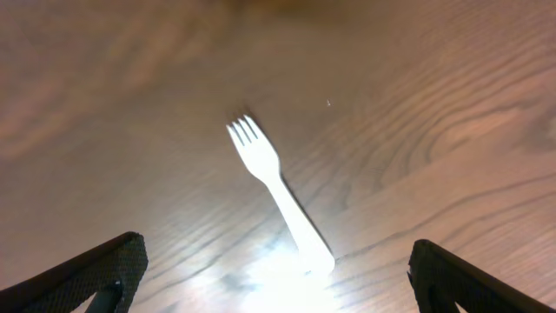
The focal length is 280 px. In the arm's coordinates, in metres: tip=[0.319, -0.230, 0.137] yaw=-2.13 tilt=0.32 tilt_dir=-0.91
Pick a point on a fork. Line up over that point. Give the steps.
Fork: pixel (255, 149)
Going straight down, the gripper lands at: (256, 173)
Error right in the image ≈ -0.002 m
Error up in the image ≈ 0.021 m
Image right, in the arm's axes = (cos(yaw), sin(yaw)) = (cos(-2.13), sin(-2.13)) = (-0.531, -0.848)
Image up, in the arm's axes = (-sin(yaw), cos(yaw)) = (0.848, -0.531)
Move = error right * image right + error up * image up = -0.002 * (-0.531, -0.848) + 0.021 * (0.848, -0.531) = (0.019, -0.009) m
New position = tip + move = (0.319, -0.230) + (0.019, -0.009) = (0.338, -0.239) m
Length of the move = sqrt(0.019^2 + (-0.009)^2) = 0.021 m
Lined up before moving (within 0.02 m)? 0.021 >= 0.02, so no
